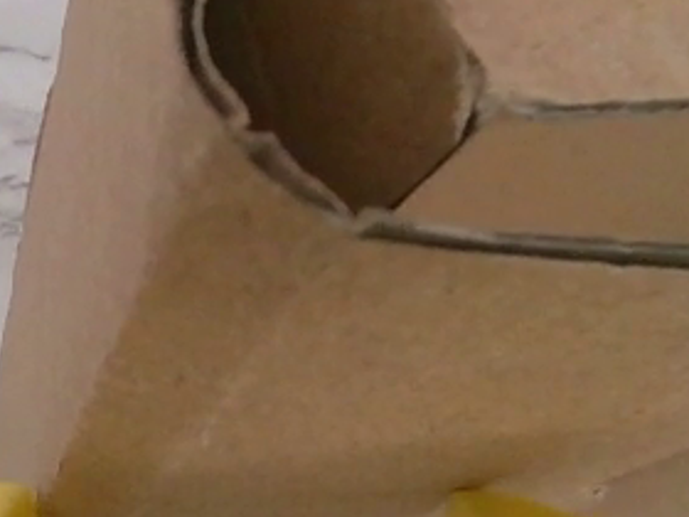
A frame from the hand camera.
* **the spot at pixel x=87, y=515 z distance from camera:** 9.0 centimeters
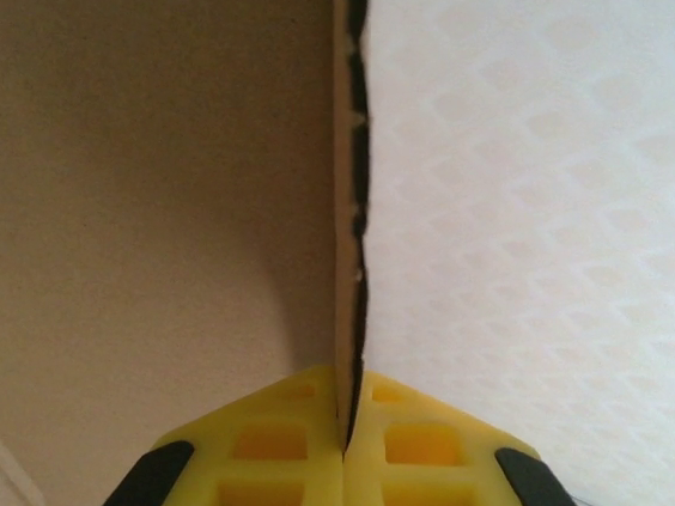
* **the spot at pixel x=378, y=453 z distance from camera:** 6.4 centimeters
